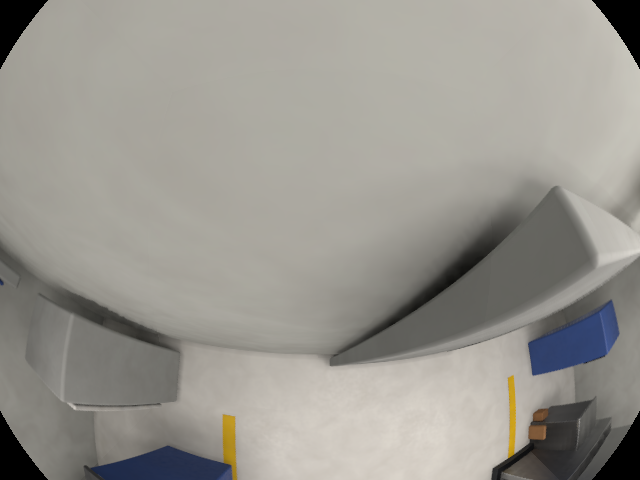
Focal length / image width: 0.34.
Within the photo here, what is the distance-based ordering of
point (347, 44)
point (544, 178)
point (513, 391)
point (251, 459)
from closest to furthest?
point (347, 44), point (544, 178), point (251, 459), point (513, 391)

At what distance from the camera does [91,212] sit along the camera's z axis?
0.699 ft

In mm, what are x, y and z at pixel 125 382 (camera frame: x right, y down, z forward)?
(-1618, 1185, 1013)

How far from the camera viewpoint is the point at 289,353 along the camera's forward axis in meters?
2.114

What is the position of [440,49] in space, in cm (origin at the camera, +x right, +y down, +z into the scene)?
(8.2, -12.9, 9.2)

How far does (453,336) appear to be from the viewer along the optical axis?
0.898 feet

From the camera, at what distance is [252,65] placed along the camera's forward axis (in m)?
0.109

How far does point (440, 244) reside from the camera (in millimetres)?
298

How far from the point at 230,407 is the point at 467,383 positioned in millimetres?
2849

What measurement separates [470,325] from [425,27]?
0.332 metres

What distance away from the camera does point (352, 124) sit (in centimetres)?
15.1

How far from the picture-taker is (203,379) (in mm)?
1881

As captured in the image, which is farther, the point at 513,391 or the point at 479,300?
the point at 513,391

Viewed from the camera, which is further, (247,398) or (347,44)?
(247,398)

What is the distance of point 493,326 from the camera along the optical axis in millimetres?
201

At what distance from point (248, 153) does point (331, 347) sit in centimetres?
158.7

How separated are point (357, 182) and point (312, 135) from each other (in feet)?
0.216

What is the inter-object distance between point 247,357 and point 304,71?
2561 millimetres

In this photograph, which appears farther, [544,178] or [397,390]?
[397,390]

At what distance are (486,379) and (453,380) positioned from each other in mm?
601

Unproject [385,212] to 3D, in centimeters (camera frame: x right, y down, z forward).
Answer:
(7.4, -3.1, 23.9)

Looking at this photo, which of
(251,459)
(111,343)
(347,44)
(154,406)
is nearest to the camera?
(347,44)

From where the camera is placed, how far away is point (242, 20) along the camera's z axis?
0.080m
